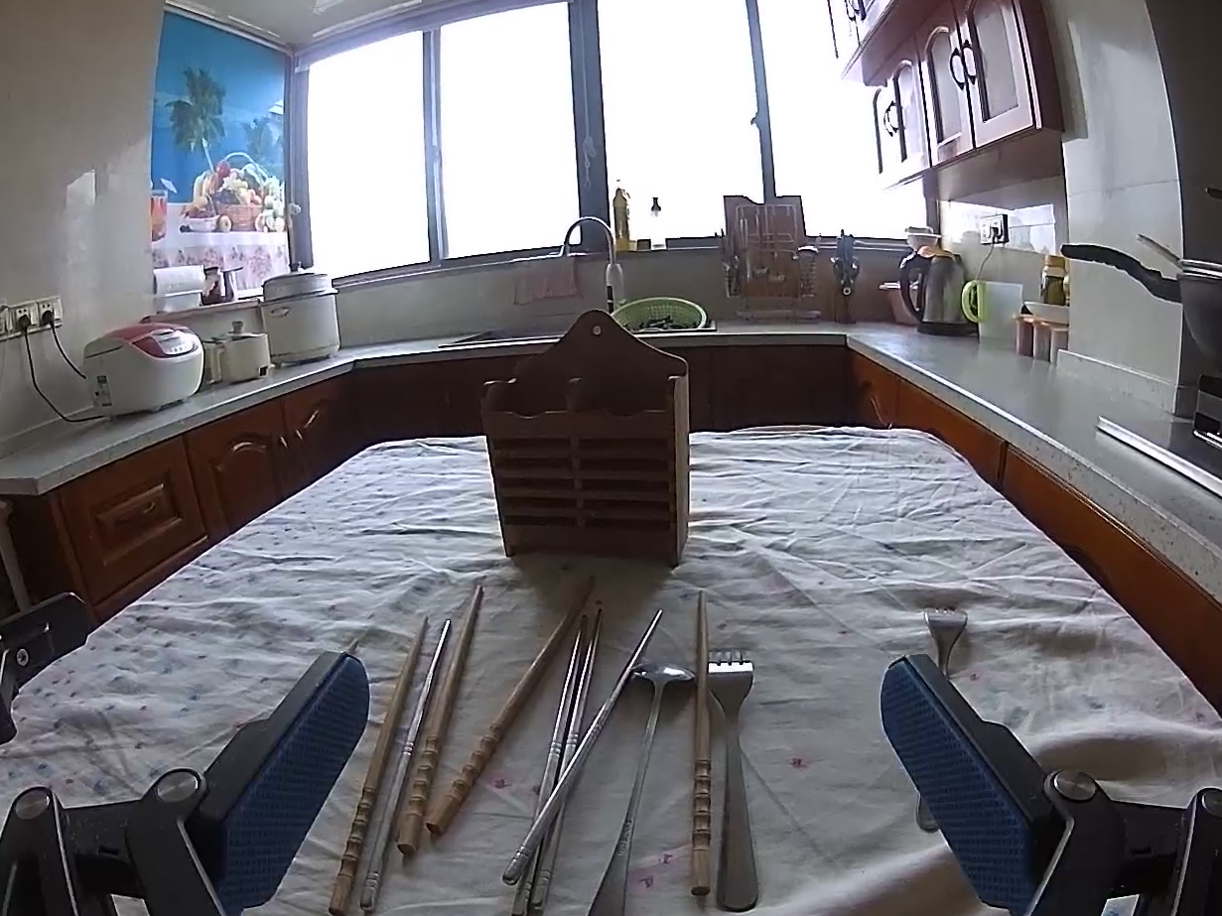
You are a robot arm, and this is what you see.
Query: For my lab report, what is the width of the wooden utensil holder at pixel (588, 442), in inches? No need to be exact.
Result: 6
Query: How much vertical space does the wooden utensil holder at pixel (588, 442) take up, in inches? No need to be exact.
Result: 6
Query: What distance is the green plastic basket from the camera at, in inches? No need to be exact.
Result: 74
